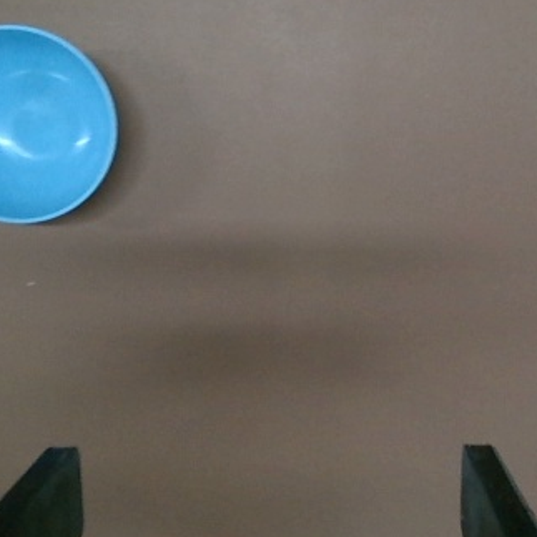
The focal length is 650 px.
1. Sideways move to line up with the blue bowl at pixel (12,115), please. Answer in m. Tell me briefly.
Estimate: 0.211 m left.
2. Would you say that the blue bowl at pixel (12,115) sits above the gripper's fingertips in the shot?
Yes.
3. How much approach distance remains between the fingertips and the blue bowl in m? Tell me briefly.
Something like 0.315 m.
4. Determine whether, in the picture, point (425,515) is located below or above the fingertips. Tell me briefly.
Point (425,515) appears below the fingertips in the picture.
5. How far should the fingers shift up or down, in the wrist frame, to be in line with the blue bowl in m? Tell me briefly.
0.108 m up in the tool frame.
